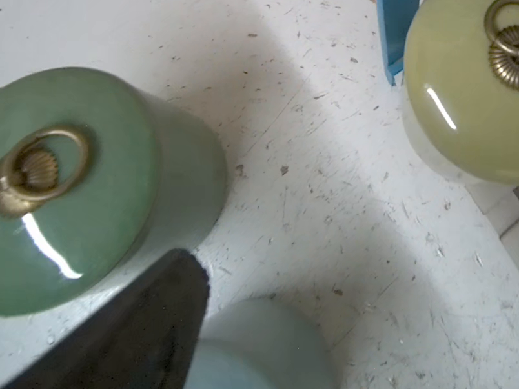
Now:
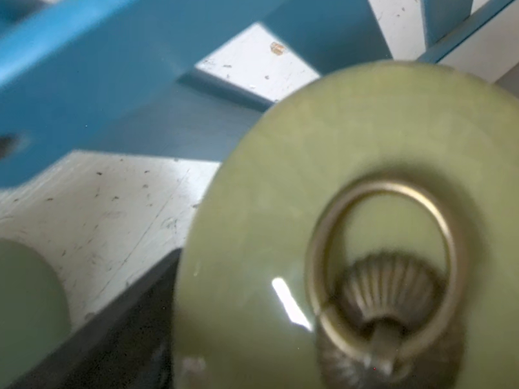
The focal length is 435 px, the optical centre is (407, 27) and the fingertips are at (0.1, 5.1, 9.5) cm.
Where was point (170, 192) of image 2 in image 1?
[297, 88]
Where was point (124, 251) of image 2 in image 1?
[265, 125]
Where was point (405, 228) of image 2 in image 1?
out of view
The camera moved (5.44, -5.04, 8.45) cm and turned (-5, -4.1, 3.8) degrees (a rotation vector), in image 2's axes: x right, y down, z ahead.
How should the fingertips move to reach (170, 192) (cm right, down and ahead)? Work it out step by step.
Same point in image 1: (297, 88)
Lens distortion: small
Without the rotation = (297, 88) rotated by (5, 4.1, -3.8) degrees = (333, 55)
Parallax in x = 333 - 170 = 163 px
Pixels from centre = 333 - 407 = -74 px
Depth = (focal length * move right - pixels from centre * move ahead) / parallax = (435 * 5.44 - (-74) * 8.45) / 163 = (2366.4 - (-625.3)) / 163 = 2991.7 / 163 = 18.4 cm
Right of the camera: about -10.1 cm
Down from the camera: about 6.5 cm
Offset = (right, down, depth) - fingertips = (-10.1, 6.5, 18.4) - (0.1, 5.1, 9.5) = (-10.2, 1.4, 8.9) cm
Between the fingers? no
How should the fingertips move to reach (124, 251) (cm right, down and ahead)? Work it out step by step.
Same point in image 1: (265, 125)
Lens distortion: small
Without the rotation = (265, 125) rotated by (5, 4.1, -3.8) degrees = (306, 92)
Parallax in x = 306 - 124 = 182 px
Pixels from centre = 306 - 407 = -101 px
Depth = (focal length * move right - pixels from centre * move ahead) / parallax = (435 * 5.44 - (-101) * 8.45) / 182 = (2366.4 - (-853.45)) / 182 = 3219.85 / 182 = 17.7 cm
Right of the camera: about -11.6 cm
Down from the camera: about 8.5 cm
Offset = (right, down, depth) - fingertips = (-11.6, 8.5, 17.7) - (0.1, 5.1, 9.5) = (-11.7, 3.4, 8.2) cm
Between the fingers? no
